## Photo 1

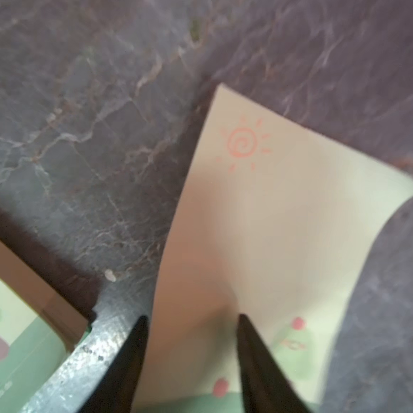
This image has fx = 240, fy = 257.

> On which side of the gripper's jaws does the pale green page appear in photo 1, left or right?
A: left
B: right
B
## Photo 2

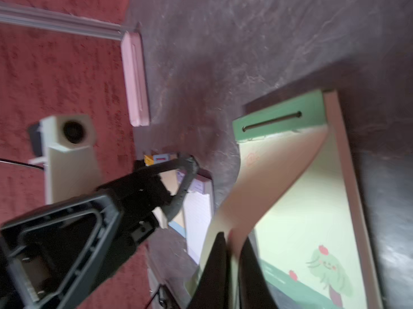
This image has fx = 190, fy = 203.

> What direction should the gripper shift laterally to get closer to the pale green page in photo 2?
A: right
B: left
A
